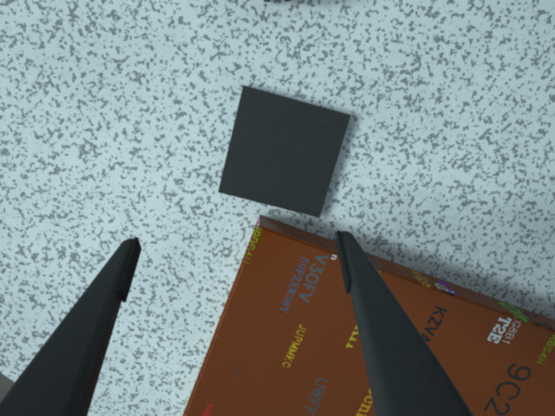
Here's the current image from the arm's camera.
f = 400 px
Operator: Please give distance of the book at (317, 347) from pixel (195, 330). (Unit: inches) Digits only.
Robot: 2.3
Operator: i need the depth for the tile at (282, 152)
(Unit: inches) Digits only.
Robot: 6.7
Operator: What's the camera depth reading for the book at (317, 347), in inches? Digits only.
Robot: 7.0
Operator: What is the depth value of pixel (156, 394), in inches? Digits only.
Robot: 7.9
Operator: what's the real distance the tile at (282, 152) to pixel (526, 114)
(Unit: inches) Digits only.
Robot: 4.1
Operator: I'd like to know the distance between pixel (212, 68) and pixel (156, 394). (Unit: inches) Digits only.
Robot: 6.2
